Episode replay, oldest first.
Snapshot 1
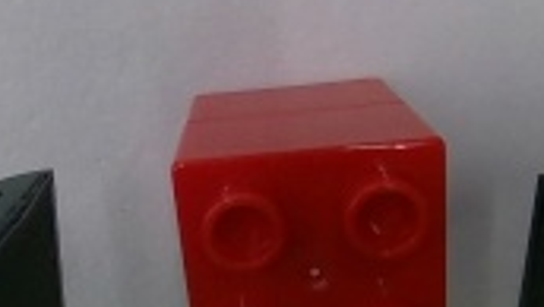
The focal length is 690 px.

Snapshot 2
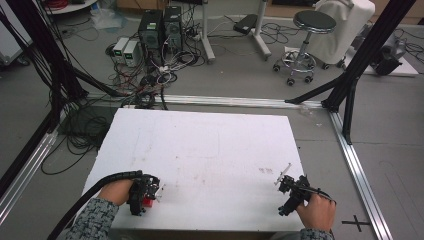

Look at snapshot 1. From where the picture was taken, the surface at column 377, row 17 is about 11.5 cm away.
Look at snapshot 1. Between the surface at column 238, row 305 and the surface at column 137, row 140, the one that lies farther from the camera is the surface at column 137, row 140.
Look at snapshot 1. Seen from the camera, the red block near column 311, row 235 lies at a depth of 7.8 cm.
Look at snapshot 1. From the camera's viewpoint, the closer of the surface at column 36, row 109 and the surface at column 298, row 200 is the surface at column 298, row 200.
